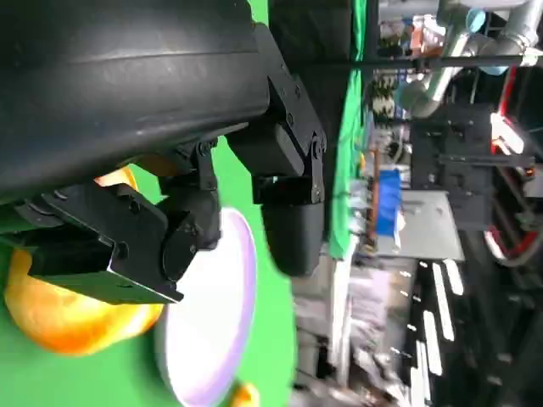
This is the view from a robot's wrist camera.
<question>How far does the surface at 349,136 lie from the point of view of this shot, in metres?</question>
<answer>1.007 m.</answer>
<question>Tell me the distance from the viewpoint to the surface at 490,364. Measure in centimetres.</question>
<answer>433.7 cm.</answer>
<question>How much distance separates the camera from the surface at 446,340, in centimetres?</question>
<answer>487.6 cm.</answer>
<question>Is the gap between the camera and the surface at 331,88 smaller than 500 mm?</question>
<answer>No.</answer>
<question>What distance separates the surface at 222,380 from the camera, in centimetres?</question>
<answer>36.0 cm.</answer>
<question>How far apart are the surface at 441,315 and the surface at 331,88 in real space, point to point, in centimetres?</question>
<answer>513.1 cm.</answer>
